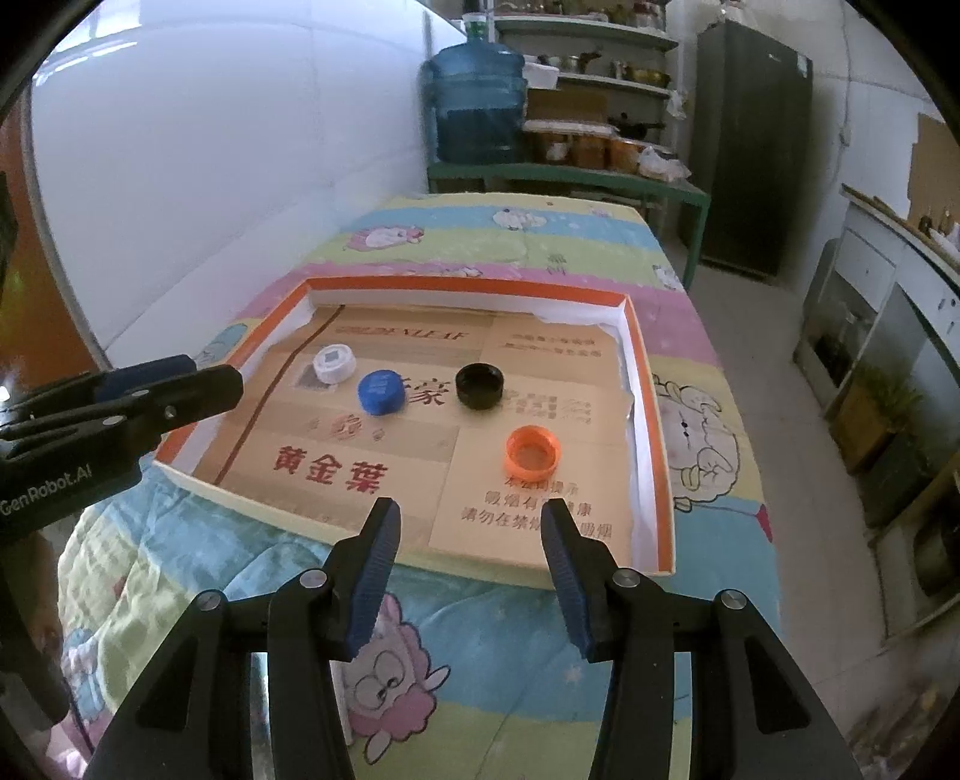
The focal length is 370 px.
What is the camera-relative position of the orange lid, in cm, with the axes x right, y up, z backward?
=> (3.3, -2.7, -20.3)
